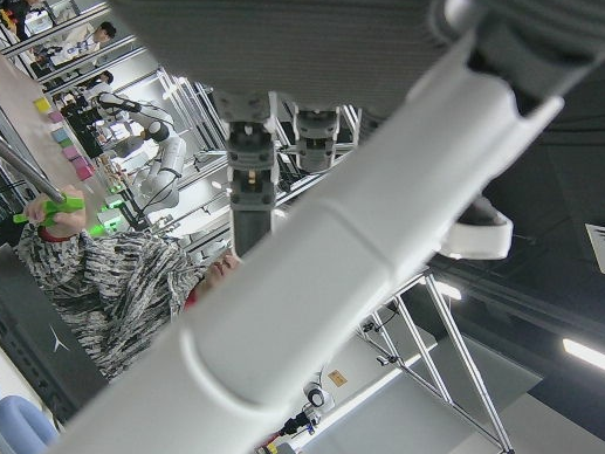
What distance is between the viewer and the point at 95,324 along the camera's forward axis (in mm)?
1344

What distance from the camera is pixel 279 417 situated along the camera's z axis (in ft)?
0.269

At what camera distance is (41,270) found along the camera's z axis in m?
1.256

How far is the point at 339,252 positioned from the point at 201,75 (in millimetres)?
48

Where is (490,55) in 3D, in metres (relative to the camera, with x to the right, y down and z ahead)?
(0.027, -0.025, 0.078)

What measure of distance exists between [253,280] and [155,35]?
0.155 feet

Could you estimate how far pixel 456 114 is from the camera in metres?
0.080

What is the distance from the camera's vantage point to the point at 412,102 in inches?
3.35

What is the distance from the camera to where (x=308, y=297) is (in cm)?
7.8

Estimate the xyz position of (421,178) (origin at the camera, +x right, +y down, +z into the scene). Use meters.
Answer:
(0.017, -0.007, 0.079)

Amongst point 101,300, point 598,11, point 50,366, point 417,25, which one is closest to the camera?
point 598,11

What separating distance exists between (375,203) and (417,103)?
0.059 feet

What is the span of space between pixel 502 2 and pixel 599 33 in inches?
0.51

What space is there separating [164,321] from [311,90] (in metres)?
1.404

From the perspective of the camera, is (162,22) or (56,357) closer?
(162,22)

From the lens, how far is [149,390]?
0.254ft

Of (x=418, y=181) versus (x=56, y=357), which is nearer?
(x=418, y=181)

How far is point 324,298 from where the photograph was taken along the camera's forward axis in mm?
78

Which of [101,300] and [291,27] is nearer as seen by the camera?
[291,27]

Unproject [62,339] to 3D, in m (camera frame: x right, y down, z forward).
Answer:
(-0.419, 0.198, 0.957)

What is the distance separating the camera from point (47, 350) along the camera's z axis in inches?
33.82

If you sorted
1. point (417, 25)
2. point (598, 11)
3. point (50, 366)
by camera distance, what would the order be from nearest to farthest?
point (598, 11)
point (417, 25)
point (50, 366)

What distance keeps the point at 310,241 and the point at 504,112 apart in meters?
0.035
